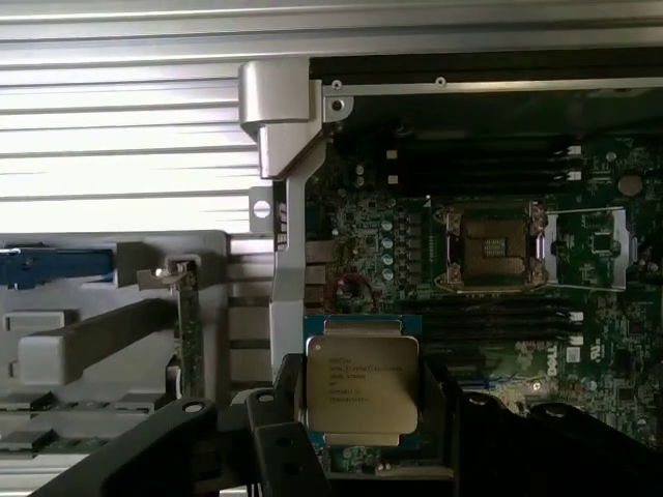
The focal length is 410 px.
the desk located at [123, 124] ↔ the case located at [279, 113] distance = 24.1 centimeters.
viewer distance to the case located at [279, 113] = 19.8 centimeters.
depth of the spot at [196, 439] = 9.7 centimeters.
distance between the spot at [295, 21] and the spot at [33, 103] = 25.1 centimeters.
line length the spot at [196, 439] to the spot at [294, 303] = 10.7 centimeters.
